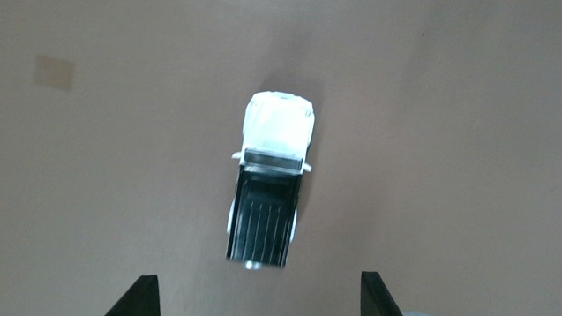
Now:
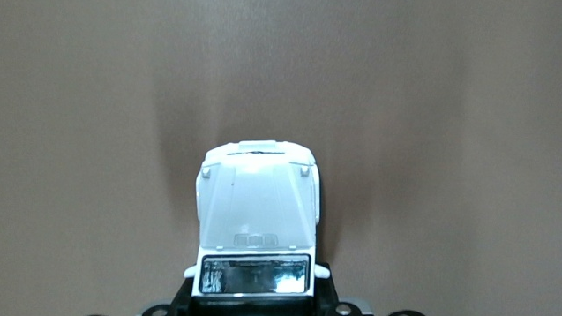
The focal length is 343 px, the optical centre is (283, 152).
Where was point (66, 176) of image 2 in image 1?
[110, 246]
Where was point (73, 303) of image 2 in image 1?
[90, 311]
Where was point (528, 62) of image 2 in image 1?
[370, 266]
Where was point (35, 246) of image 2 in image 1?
[79, 276]
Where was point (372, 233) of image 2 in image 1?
out of view
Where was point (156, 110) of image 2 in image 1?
[173, 229]
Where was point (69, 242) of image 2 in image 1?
[99, 279]
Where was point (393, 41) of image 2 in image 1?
[307, 236]
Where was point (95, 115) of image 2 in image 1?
[138, 220]
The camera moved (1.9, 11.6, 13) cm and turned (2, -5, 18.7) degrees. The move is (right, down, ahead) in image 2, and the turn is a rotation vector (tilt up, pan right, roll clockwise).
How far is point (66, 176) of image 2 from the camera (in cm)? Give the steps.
Same point in image 1: (110, 246)
Lens distortion: small
With the camera's turn undone = (110, 246) rotated by (-2, 5, -18.7) degrees = (183, 300)
Disparity in y = 300 − 176 = 124 px
Pixels from centre = 300 − 152 = 148 px
Depth = (focal length × move down − pixels from centre × move ahead) / disparity = (343 × 11.6 − 148 × 13) / 124 = (3978.8 − 1924) / 124 = 2054.8 / 124 = 16.6 cm
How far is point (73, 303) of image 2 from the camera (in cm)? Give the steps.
Same point in image 1: (90, 311)
Lens distortion: small
With the camera's turn undone = (90, 311) rotated by (-2, 5, -18.7) degrees = (185, 368)
Disparity in x = 185 − 73 = 112 px
Pixels from centre = 185 − 283 = -98 px
Depth = (focal length × move right − pixels from centre × move ahead) / disparity = (343 × 1.9 − (-98) × 13) / 112 = (651.7 − (-1274)) / 112 = 1925.7 / 112 = 17.2 cm
